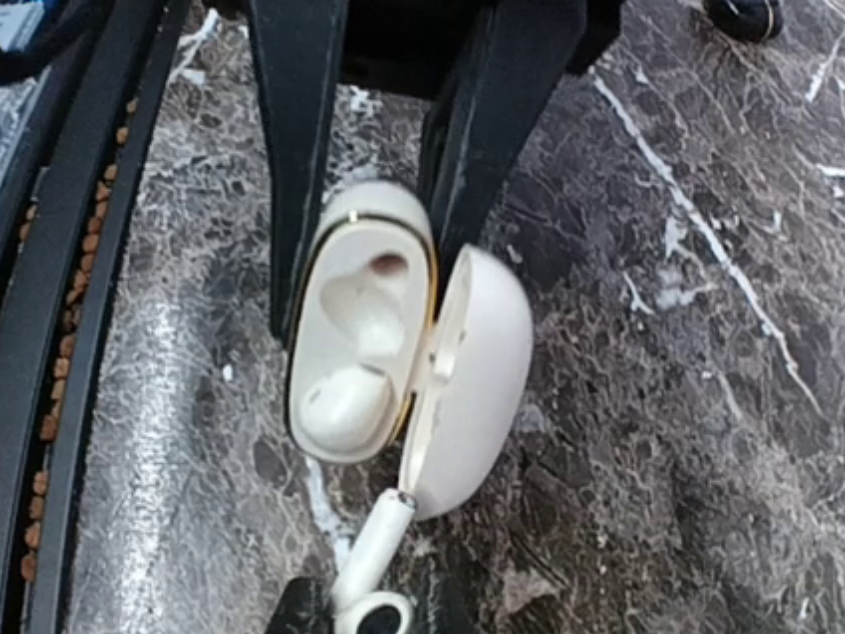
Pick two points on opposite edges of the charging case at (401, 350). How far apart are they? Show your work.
True span: about 3.9 cm
Edges: (300, 317), (523, 391)
Apparent span = sqrt((523 - 300)^2 + (391 - 317)^2) = 235 px
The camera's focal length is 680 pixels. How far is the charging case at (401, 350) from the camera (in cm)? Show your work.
Depth = focal length * true span / apparent span = 680 * 3.9 / 235 = 11.3 cm
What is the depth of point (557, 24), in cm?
12.6
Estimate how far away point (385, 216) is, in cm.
11.0
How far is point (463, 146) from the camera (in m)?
0.128
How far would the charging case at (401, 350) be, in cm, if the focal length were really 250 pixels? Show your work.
Depth = focal length * true span / apparent span = 250 * 3.9 / 235 = 4.1 cm
